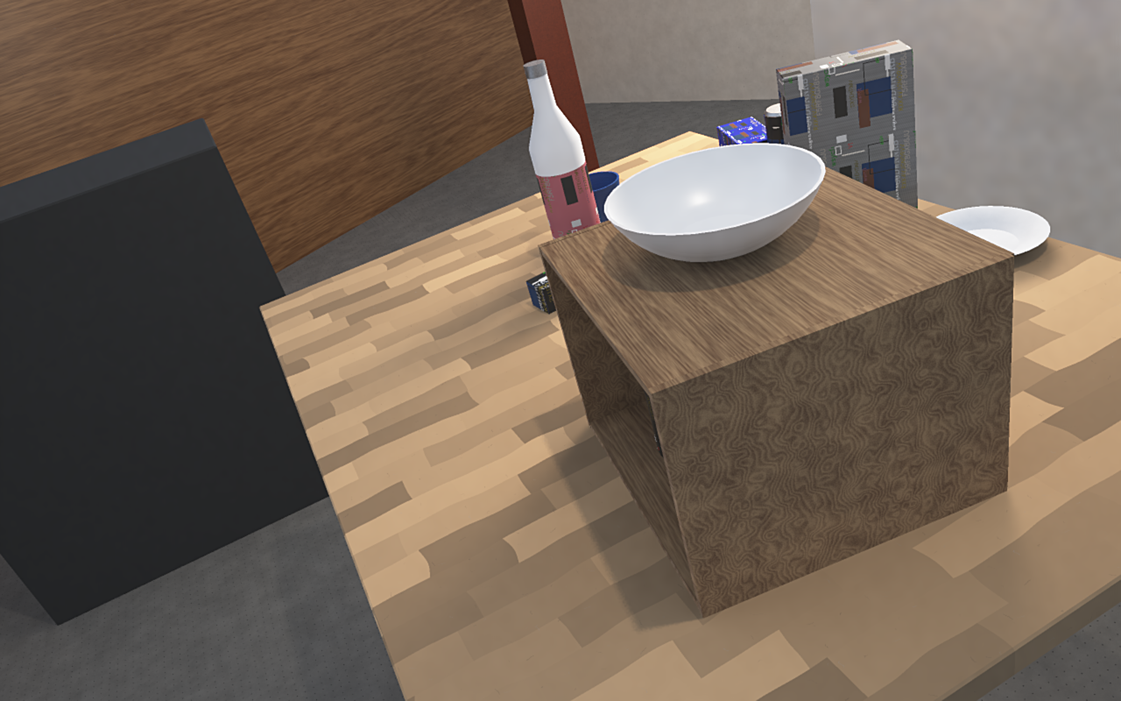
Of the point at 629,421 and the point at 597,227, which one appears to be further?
the point at 629,421

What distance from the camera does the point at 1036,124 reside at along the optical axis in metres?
1.372

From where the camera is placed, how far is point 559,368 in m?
1.057

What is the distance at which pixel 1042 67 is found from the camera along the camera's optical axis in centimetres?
132.0

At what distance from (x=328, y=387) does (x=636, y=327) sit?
2.098ft

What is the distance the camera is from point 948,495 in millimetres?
696

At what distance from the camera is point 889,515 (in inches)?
27.04

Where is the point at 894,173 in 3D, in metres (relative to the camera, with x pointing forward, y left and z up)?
(1.135, -0.447, 0.238)

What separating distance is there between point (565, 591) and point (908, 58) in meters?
0.785

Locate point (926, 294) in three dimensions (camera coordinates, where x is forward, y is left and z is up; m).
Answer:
(0.596, -0.257, 0.039)

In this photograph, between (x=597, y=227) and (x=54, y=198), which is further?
(x=54, y=198)

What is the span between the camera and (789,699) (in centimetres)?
60.1

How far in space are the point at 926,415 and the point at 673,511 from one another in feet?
0.789

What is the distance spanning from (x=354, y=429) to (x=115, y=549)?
1.441 m

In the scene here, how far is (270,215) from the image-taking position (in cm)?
386.7

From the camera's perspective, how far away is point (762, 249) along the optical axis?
707 millimetres

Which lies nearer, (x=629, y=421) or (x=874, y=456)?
(x=874, y=456)
